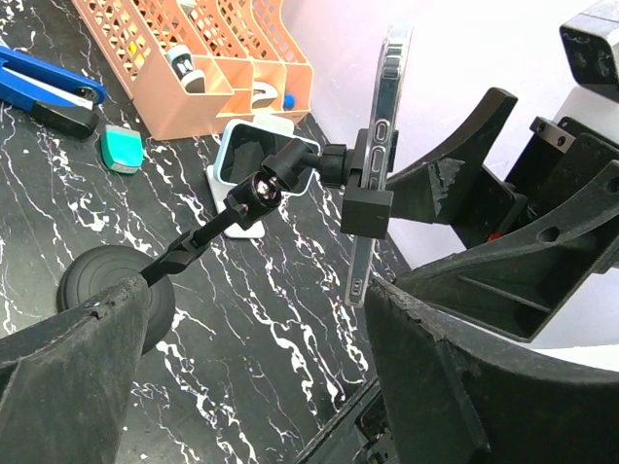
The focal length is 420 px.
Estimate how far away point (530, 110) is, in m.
0.640
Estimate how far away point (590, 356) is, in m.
0.453
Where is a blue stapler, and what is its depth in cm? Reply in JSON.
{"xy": [16, 77], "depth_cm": 42.8}
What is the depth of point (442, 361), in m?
0.085
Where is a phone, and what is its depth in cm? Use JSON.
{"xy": [399, 33], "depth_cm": 17.4}
